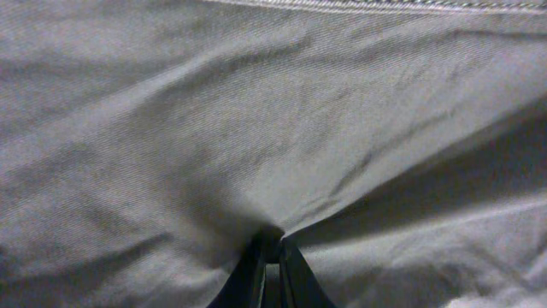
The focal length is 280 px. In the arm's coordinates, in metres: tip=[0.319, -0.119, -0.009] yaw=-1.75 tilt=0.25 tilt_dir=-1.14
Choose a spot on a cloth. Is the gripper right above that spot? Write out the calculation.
Cloth: pixel (211, 120)
Where the gripper would land: (271, 251)
Gap right in the image ≈ -0.018 m
Gap up in the image ≈ 0.047 m
Image right, in the arm's axes = (cos(yaw), sin(yaw)) = (cos(-1.75), sin(-1.75)) = (-0.178, -0.984)
Image up, in the arm's axes = (-sin(yaw), cos(yaw)) = (0.984, -0.178)
Move = gap right × image right + gap up × image up = -0.018 × (-0.178, -0.984) + 0.047 × (0.984, -0.178) = (0.049, 0.009) m
Target = tip + move = (0.319, -0.119) + (0.049, 0.009) = (0.368, -0.110) m
Distance to move = √(0.049² + 0.009²) = 0.050 m
Lined up (within 0.02 m)? 0.050 ≥ 0.02, so no
